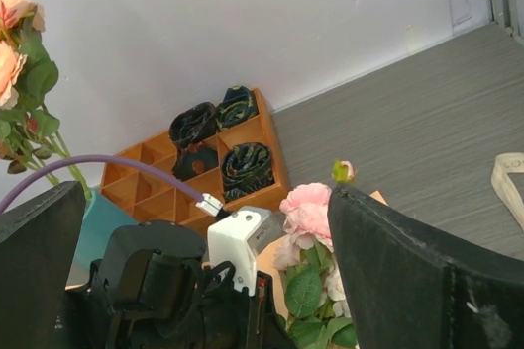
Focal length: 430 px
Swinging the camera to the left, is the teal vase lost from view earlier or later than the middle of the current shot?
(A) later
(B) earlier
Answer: A
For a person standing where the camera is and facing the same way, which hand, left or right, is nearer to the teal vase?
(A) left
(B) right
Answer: A
